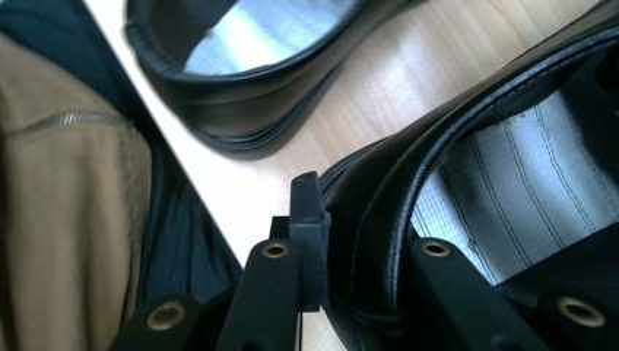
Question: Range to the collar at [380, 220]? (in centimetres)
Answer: 7.5cm from the camera.

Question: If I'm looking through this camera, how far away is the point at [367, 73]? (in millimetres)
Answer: It's about 202mm away.

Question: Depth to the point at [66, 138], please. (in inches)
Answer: Somewhere near 9.2in.

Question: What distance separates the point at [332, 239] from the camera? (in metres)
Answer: 0.092m.

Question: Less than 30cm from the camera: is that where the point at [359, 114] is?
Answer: Yep.

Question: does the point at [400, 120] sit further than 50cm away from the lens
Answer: Nope.

